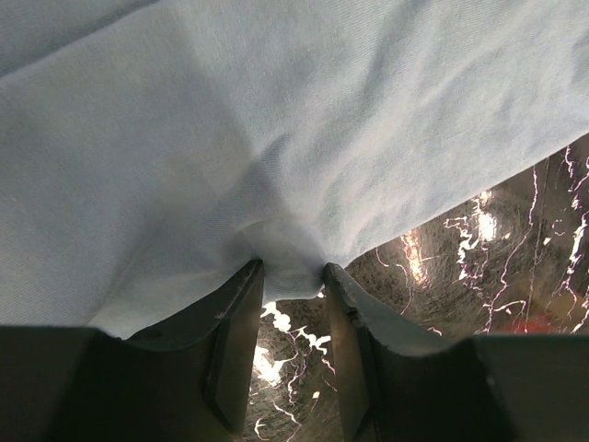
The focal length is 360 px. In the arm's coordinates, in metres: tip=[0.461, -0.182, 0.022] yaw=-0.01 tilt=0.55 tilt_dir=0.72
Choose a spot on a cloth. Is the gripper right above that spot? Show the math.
Cloth: at (187, 138)
Going straight down, the gripper lands at: (288, 266)
Error right in the image ≈ -0.034 m
Error up in the image ≈ 0.058 m
Image right, in the arm's axes = (cos(yaw), sin(yaw)) = (cos(-0.01), sin(-0.01)) = (1.000, -0.010)
Image up, in the arm's axes = (-sin(yaw), cos(yaw)) = (0.010, 1.000)
Move = error right × image right + error up × image up = -0.034 × (1.000, -0.010) + 0.058 × (0.010, 1.000) = (-0.033, 0.058) m
Target = tip + move = (0.461, -0.182) + (-0.033, 0.058) = (0.428, -0.124) m
Distance to move = √((-0.033)² + 0.058²) = 0.067 m
Lined up (within 0.02 m)? 0.067 ≥ 0.02, so no
